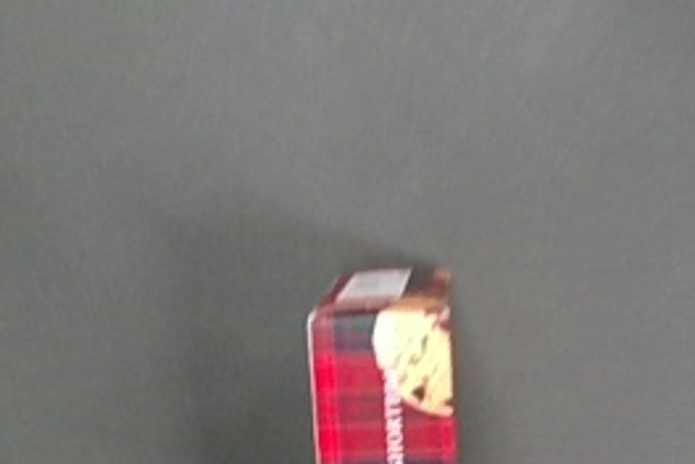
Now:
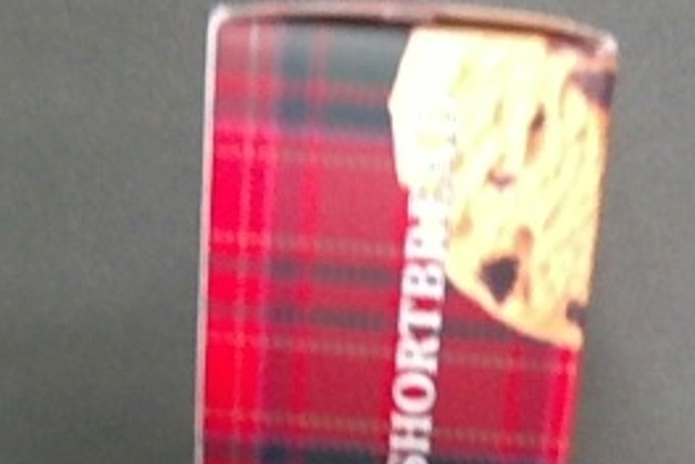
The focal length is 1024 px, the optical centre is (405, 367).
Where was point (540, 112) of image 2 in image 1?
[425, 336]
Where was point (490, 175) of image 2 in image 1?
[411, 359]
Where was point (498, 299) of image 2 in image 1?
[419, 401]
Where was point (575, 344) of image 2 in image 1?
[449, 413]
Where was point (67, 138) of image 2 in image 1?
[214, 330]
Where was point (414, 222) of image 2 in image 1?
[386, 379]
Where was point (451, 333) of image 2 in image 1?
[402, 414]
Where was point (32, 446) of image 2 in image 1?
out of view
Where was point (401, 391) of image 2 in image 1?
[387, 438]
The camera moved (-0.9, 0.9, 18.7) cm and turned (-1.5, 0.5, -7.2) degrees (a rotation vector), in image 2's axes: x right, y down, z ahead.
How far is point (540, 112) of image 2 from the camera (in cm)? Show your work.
In image 1: (425, 336)
Lens distortion: small
Corrected for the turn = (425, 336) rotated by (1.5, -0.5, 7.2) degrees = (422, 311)
Shift in y = 311 - 112 = 199 px
Pixels from centre = 311 - 367 = -56 px
Depth = (focal length * move down - pixels from centre * move ahead) / shift = (1024 * 0.9 - (-56) * 18.7) / 199 = (921.6 - (-1047.2)) / 199 = 1968.8 / 199 = 9.9 cm
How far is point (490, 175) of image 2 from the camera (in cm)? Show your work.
In image 1: (411, 359)
Lens distortion: small
Corrected for the turn = (411, 359) rotated by (1.5, -0.5, 7.2) degrees = (405, 333)
Shift in y = 333 - 175 = 158 px
Pixels from centre = 333 - 367 = -34 px
Depth = (focal length * move down - pixels from centre * move ahead) / shift = (1024 * 0.9 - (-34) * 18.7) / 158 = (921.6 - (-635.8)) / 158 = 1557.4 / 158 = 9.9 cm
